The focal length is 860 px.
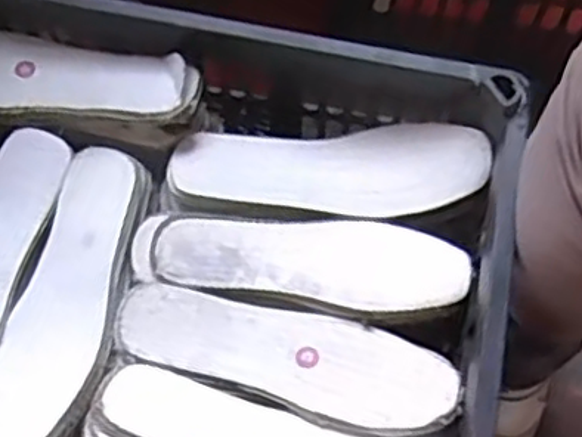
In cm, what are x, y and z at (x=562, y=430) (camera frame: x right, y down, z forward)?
(23.8, 18.6, 76.7)

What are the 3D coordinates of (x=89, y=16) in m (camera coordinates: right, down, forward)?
(-0.152, -0.152, 0.647)

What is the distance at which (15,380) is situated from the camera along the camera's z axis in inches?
23.09

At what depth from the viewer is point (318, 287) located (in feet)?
2.008

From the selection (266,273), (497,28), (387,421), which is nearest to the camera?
(387,421)

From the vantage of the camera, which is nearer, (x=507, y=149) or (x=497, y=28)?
(x=507, y=149)

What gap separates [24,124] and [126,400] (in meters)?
0.227

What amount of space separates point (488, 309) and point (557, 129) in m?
0.131

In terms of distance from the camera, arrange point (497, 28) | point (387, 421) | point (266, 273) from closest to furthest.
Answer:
point (387, 421), point (266, 273), point (497, 28)

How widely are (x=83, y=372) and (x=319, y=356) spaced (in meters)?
0.162

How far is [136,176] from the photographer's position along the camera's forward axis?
649 millimetres

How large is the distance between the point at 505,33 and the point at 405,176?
29.4 centimetres

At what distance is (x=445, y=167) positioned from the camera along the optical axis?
24.70 inches

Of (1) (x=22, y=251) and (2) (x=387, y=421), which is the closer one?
(2) (x=387, y=421)

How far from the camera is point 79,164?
2.105 feet

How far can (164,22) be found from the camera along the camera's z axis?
25.03 inches

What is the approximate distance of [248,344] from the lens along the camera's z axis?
605 mm

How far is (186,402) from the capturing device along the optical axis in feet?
1.920

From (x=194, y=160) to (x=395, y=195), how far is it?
152 millimetres

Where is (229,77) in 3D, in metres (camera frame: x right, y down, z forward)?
(-0.048, -0.111, 0.677)

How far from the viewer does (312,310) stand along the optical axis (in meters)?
0.612

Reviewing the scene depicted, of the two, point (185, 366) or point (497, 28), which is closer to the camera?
point (185, 366)

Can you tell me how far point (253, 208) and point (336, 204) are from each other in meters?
0.061
